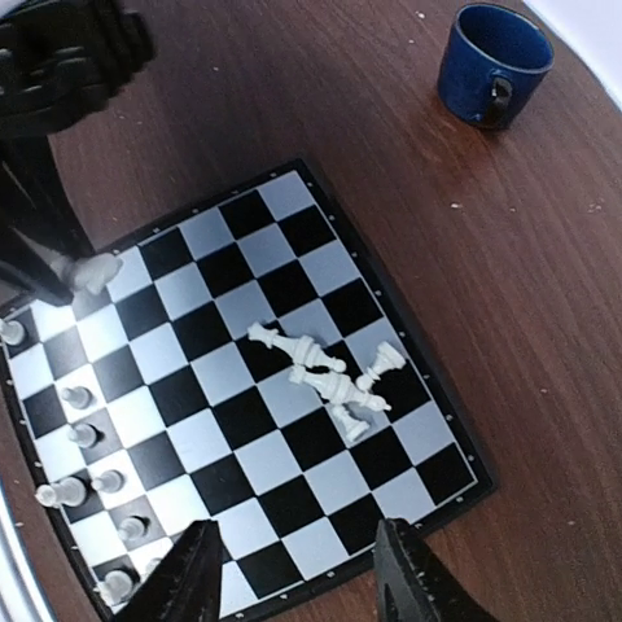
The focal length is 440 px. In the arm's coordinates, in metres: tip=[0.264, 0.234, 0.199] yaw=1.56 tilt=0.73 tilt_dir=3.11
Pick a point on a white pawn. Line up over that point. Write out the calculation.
White pawn: at (386, 359)
Spot straight below the gripper: (295, 484)
Offset right in the picture ≈ 0.056 m
Offset up in the picture ≈ 0.075 m
Picture right, in the arm's axes = (cos(yaw), sin(yaw)) = (cos(1.56), sin(1.56)) = (0.011, 1.000)
Picture up, in the arm's axes = (-sin(yaw), cos(yaw)) = (-1.000, 0.011)
Move = offset right × picture right + offset up × picture up = 0.056 × (0.011, 1.000) + 0.075 × (-1.000, 0.011) = (-0.074, 0.057) m
Goal = tip + move = (0.264, 0.234) + (-0.074, 0.057) = (0.190, 0.291) m
Distance to move = √((-0.074)² + 0.057²) = 0.093 m
Already lined up (within 0.02 m)? 0.093 ≥ 0.02, so no
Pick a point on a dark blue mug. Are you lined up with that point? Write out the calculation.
Dark blue mug: at (487, 87)
Spot straight below the gripper: (295, 484)
Offset right in the picture ≈ 0.159 m
Offset up in the picture ≈ 0.281 m
Picture right, in the arm's axes = (cos(yaw), sin(yaw)) = (cos(1.56), sin(1.56)) = (0.011, 1.000)
Picture up, in the arm's axes = (-sin(yaw), cos(yaw)) = (-1.000, 0.011)
Move = offset right × picture right + offset up × picture up = 0.159 × (0.011, 1.000) + 0.281 × (-1.000, 0.011) = (-0.279, 0.162) m
Goal = tip + move = (0.264, 0.234) + (-0.279, 0.162) = (-0.015, 0.396) m
Distance to move = √((-0.279)² + 0.162²) = 0.323 m
Lined up (within 0.02 m)? 0.323 ≥ 0.02, so no
